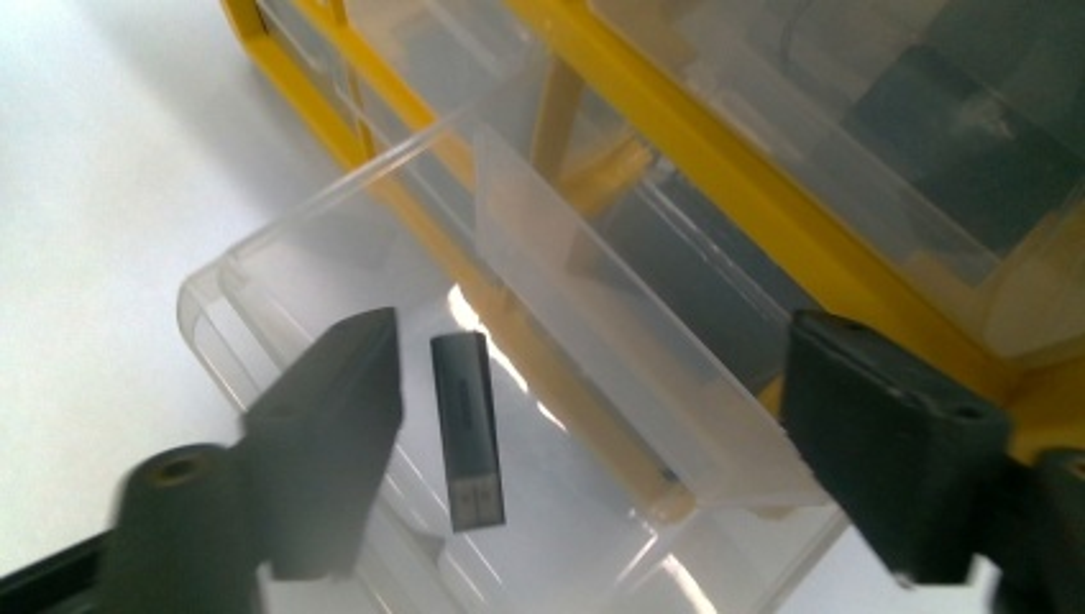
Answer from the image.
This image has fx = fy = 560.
Q: Need the small grey stick's length.
A: Roughly 6.1 centimetres.
Q: Does the small grey stick measure less than 3 centimetres from side to side?
A: yep
Q: Depth reading at the small grey stick?
A: Approximately 17.2 centimetres.
